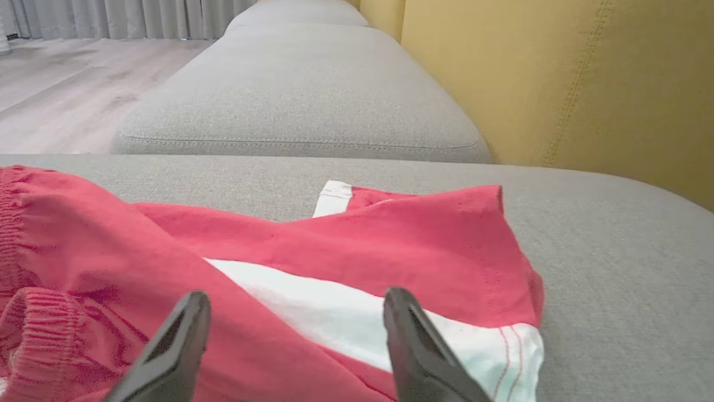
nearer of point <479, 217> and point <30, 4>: Point <479, 217>
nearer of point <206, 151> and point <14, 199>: Point <14, 199>
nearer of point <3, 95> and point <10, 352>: Point <10, 352>
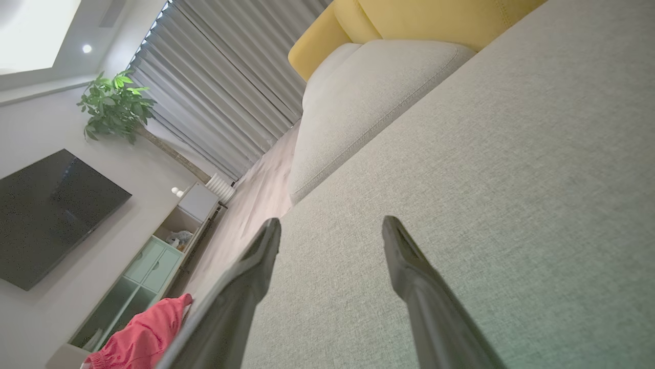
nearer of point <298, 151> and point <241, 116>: Point <298, 151>
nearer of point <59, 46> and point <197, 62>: Point <59, 46>
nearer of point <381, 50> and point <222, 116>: Point <381, 50>
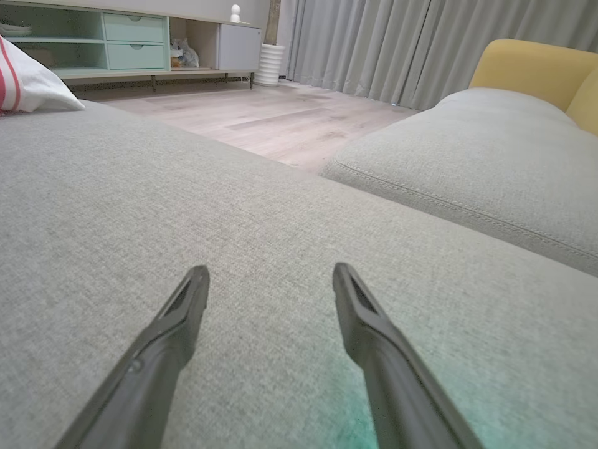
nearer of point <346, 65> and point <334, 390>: Point <334, 390>
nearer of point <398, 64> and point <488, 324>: Point <488, 324>
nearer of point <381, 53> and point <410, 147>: Point <410, 147>
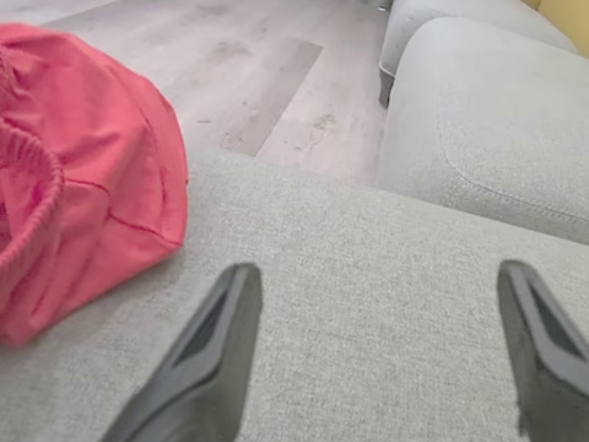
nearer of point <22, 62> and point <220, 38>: Point <22, 62>
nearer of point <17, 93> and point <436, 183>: Point <17, 93>
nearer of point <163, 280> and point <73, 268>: Point <73, 268>
